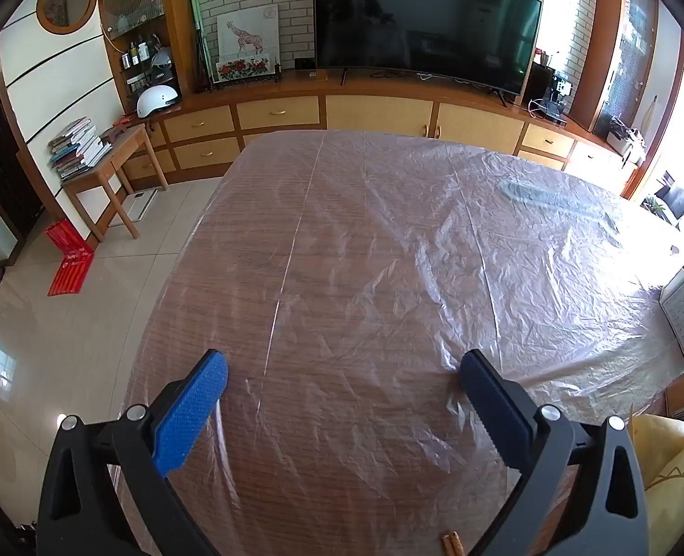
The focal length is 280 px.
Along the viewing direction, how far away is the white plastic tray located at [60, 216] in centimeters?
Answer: No white plastic tray in this image
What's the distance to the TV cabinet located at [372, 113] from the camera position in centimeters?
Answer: 123.2
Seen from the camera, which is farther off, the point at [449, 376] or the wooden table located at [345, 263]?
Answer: wooden table located at [345, 263]
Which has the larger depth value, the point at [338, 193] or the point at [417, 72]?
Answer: point at [417, 72]
